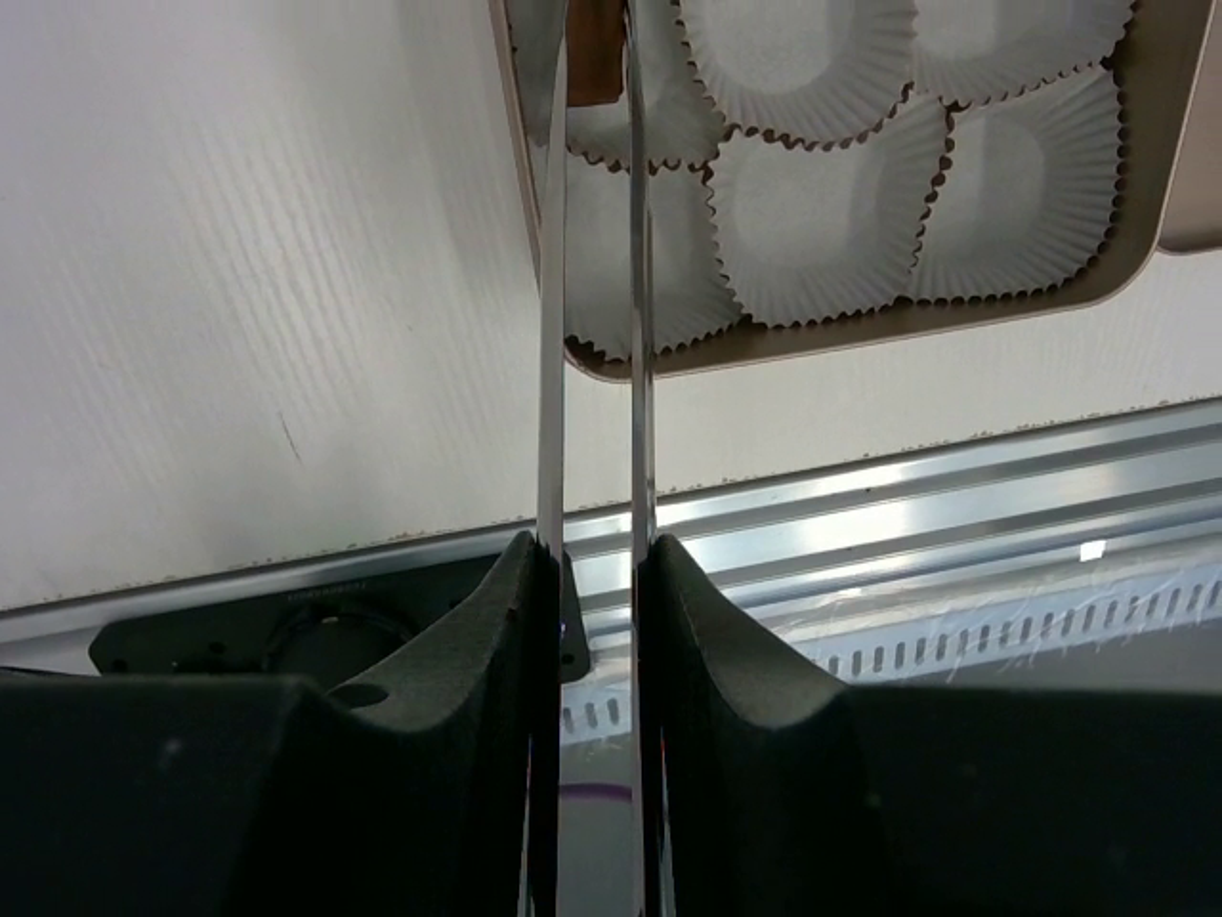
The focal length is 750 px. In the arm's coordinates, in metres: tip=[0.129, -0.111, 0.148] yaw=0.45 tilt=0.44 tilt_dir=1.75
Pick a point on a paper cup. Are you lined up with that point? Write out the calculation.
Paper cup: pixel (816, 228)
Spot straight below the gripper: (551, 343)
Offset right in the image: about 0.088 m
Offset up in the image: about 0.042 m
Image right, in the arm's axes = (cos(yaw), sin(yaw)) = (cos(0.45), sin(0.45)) = (0.900, 0.435)
Image up, in the arm's axes = (-sin(yaw), cos(yaw)) = (-0.435, 0.900)
Move = offset right * image right + offset up * image up = 0.088 * (0.900, 0.435) + 0.042 * (-0.435, 0.900) = (0.061, 0.076) m
Goal = tip + move = (0.129, -0.111) + (0.061, 0.076) = (0.190, -0.035) m
Distance to move = sqrt(0.061^2 + 0.076^2) = 0.097 m
Lined up (within 0.02 m)? 0.097 >= 0.02, so no
